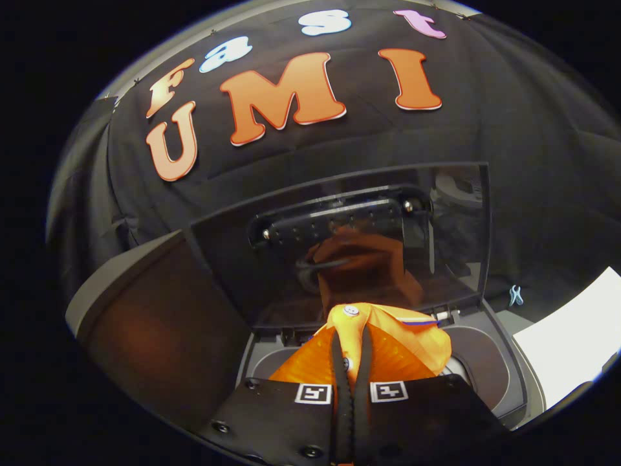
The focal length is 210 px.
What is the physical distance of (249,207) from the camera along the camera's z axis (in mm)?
206

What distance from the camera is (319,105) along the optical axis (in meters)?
0.502

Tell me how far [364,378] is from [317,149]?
23.61 inches

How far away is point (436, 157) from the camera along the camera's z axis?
1.718 ft

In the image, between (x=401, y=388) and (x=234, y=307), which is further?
(x=234, y=307)

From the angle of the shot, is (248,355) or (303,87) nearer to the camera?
(248,355)

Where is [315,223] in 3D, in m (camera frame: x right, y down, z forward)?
(0.005, -0.010, 0.195)

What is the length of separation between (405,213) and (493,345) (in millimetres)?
204

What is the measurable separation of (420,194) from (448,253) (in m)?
0.080

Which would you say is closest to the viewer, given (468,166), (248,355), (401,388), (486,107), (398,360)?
(401,388)

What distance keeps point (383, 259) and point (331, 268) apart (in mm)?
53

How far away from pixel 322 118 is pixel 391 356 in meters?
0.620

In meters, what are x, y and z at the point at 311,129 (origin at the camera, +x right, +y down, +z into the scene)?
(-0.011, -0.336, 0.536)

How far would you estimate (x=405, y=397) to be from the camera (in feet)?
0.153

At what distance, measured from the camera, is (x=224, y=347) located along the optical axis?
0.798 ft

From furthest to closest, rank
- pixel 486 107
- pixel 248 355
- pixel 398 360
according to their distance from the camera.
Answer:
1. pixel 486 107
2. pixel 248 355
3. pixel 398 360

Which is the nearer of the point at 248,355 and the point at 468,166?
the point at 468,166

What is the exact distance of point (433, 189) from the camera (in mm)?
173

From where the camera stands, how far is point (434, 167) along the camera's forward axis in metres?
0.169

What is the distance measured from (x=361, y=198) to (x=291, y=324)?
0.196 m

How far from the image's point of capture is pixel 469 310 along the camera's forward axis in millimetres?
195

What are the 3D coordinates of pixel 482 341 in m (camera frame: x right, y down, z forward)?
(0.191, 0.146, 0.153)

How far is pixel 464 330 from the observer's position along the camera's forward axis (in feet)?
0.580
